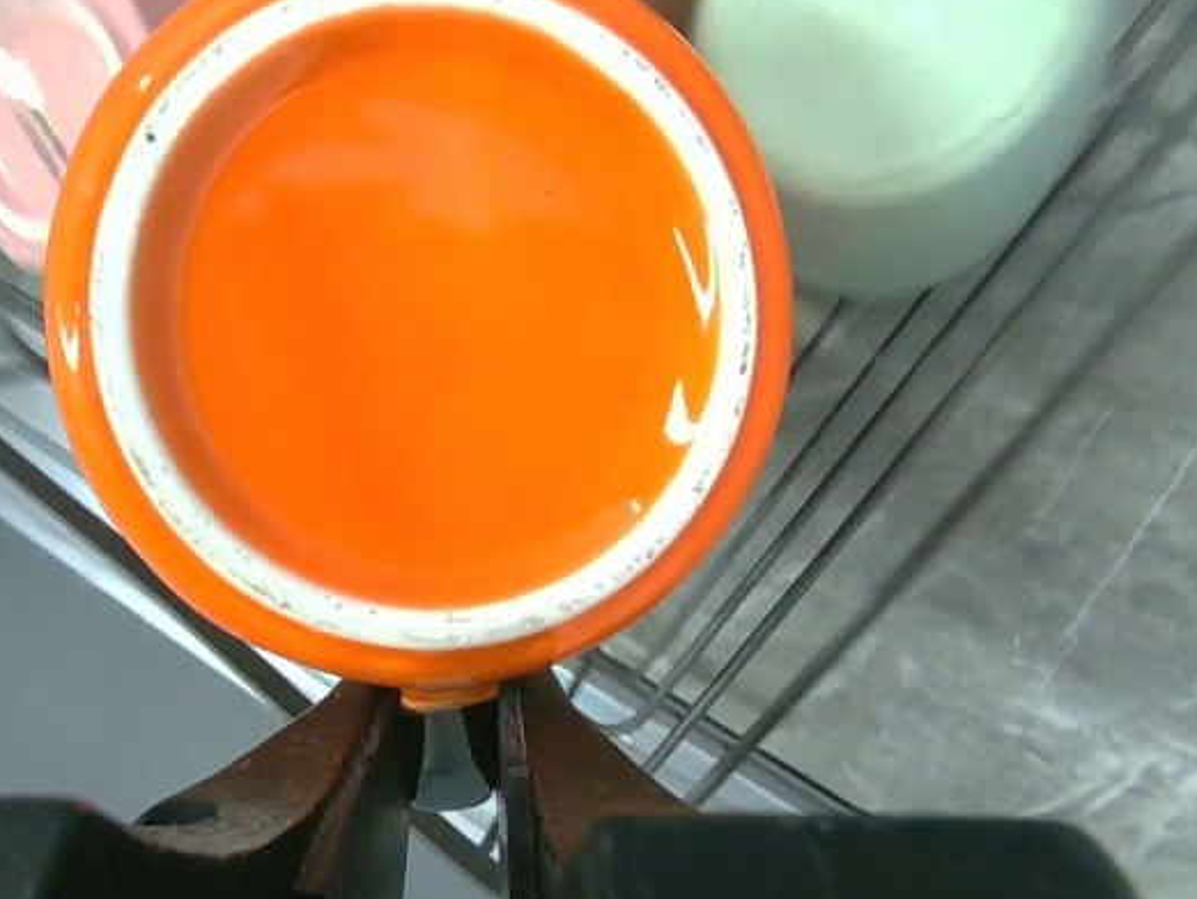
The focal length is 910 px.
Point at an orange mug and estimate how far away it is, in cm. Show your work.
Pixel: (421, 293)
Edge pixels: (49, 348), (789, 348)
Span in pixels = 789 - 49 = 740 px
True span: about 8.0 cm
Depth = focal length * true span / span in pixels = 910 * 8.0 / 740 = 9.8 cm
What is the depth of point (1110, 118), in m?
0.222
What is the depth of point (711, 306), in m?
0.099
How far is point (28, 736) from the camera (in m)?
0.429
